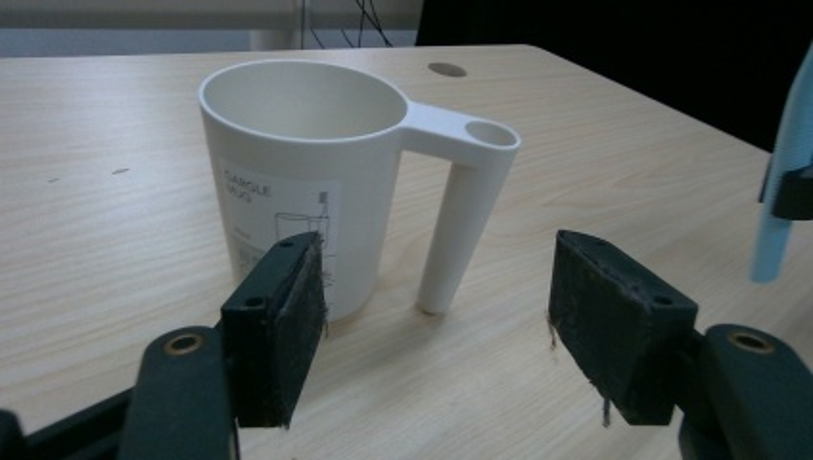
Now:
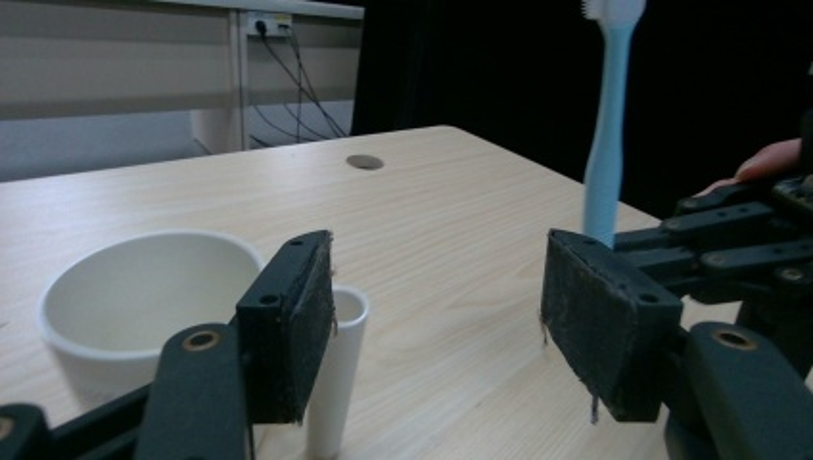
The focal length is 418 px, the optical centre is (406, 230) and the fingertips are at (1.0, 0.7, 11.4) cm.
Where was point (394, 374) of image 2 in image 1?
[496, 254]
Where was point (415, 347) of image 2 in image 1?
[515, 234]
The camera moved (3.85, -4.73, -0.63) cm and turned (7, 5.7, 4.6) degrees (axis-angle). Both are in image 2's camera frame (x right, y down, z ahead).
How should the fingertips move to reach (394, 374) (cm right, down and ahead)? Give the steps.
Match in image 1: (496, 254)
Lens distortion: small
Without the rotation = (496, 254) rotated by (-7, -5.7, -4.6) degrees = (458, 299)
Disparity in y = 299 - 374 = -75 px
Pixels from centre = 299 - 230 = 69 px
Depth = (focal length * move down - pixels from centre * move ahead) / disparity = (418 * (-4.73) - 69 * (-0.63)) / (-75) = (-1977.14 - (-43.47)) / (-75) = -1933.67 / (-75) = 25.8 cm
Right of the camera = (x - centre x) * depth / focal length = (394 - 406) * 25.8 / 418 = -0.7 cm
Down from the camera = (y - centre y) * depth / focal length = (374 - 230) * 25.8 / 418 = 8.9 cm
From the fingertips = (right, down, depth) - fingertips = (-0.7, 8.9, 25.8) - (1.0, 0.7, 11.4) = (-1.7, 8.2, 14.4) cm
If I closed now, would that point be between the fingertips? no
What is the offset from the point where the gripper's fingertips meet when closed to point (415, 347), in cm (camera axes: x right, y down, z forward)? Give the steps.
Match in image 1: (515, 234)
Lens distortion: small
Without the rotation = (515, 234) rotated by (-7, -5.7, -4.6) degrees = (474, 278)
Disparity in y = 278 - 347 = -69 px
Pixels from centre = 278 - 230 = 48 px
Depth = (focal length * move down - pixels from centre * move ahead) / disparity = (418 * (-4.73) - 48 * (-0.63)) / (-69) = (-1977.14 - (-30.24)) / (-69) = -1946.9 / (-69) = 28.2 cm
Right of the camera = (x - centre x) * depth / focal length = (415 - 406) * 28.2 / 418 = 0.6 cm
Down from the camera = (y - centre y) * depth / focal length = (347 - 230) * 28.2 / 418 = 7.9 cm
From the fingertips = (right, down, depth) - fingertips = (0.6, 7.9, 28.2) - (1.0, 0.7, 11.4) = (-0.4, 7.2, 16.8) cm
If I closed now, would that point be between the fingertips? no
